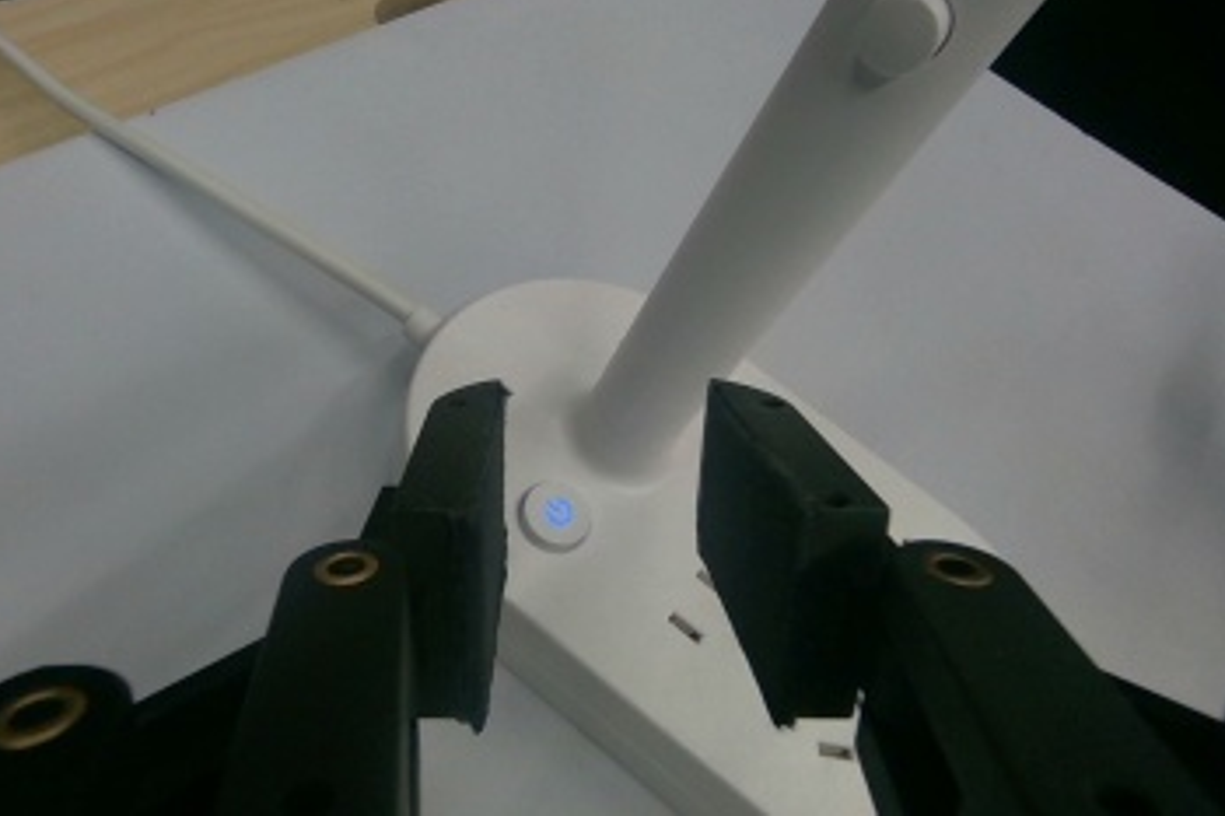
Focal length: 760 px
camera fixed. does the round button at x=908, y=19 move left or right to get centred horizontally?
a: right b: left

b: left

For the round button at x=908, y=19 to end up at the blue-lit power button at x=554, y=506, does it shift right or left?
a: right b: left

b: left

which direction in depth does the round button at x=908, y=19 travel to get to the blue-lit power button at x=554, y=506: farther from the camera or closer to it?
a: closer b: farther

b: farther

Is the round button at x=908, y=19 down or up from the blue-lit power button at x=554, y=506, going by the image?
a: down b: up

b: up

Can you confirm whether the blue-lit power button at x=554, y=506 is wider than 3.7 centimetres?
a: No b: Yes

a: No

